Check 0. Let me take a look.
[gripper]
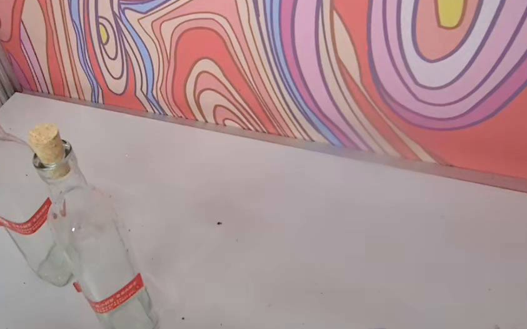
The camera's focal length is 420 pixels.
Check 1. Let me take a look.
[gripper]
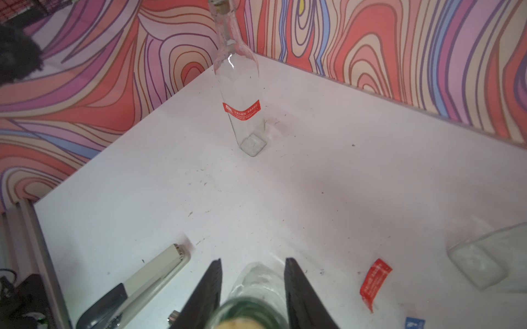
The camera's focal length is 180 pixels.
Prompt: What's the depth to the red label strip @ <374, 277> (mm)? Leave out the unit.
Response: 273

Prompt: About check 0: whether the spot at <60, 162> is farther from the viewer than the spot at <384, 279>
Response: no

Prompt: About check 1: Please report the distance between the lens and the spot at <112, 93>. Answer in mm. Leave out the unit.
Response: 493

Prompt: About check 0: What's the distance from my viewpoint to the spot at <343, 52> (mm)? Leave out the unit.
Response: 587

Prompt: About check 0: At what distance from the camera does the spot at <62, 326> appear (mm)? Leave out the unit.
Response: 472

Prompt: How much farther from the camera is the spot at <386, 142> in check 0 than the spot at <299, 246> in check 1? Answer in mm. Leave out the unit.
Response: 350

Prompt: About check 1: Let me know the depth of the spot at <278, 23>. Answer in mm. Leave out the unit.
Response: 539

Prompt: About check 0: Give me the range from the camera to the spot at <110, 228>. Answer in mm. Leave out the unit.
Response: 340

